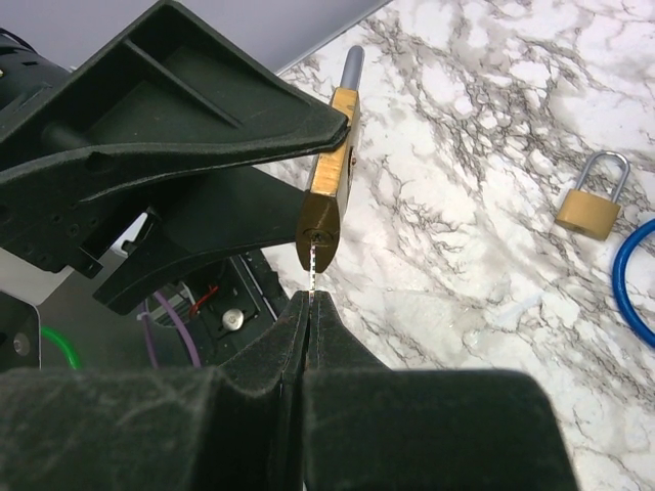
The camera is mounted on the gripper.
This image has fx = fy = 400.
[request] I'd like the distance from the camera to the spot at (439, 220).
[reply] 0.515 metres
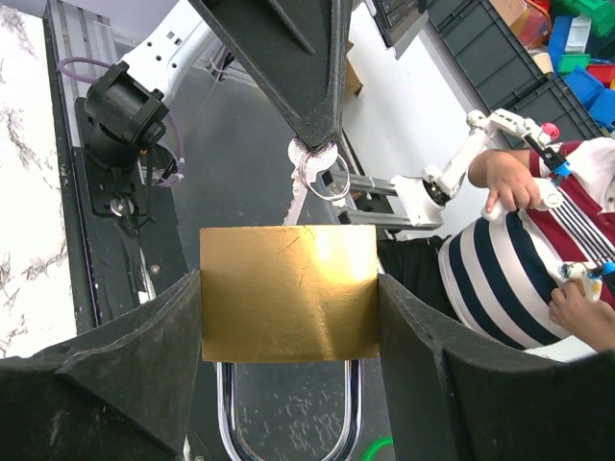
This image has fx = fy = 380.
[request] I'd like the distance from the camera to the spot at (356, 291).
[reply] 0.136 metres
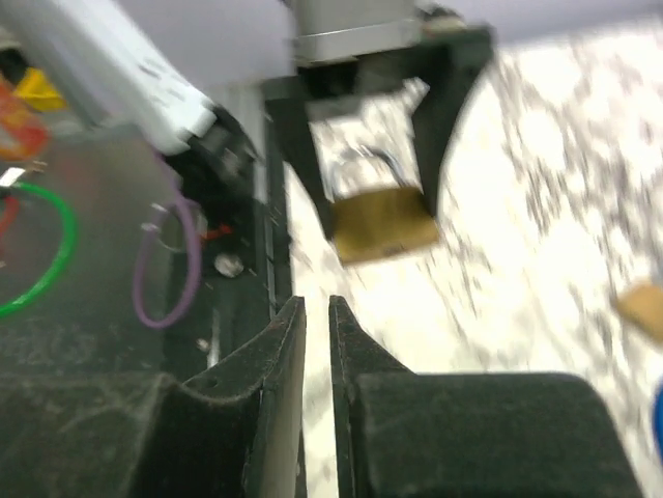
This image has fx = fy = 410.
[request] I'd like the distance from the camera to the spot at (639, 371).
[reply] 0.372 metres
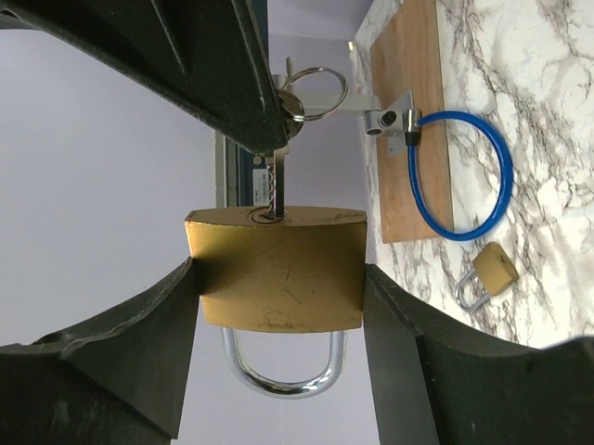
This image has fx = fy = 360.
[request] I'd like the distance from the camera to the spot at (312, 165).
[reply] 0.854 metres
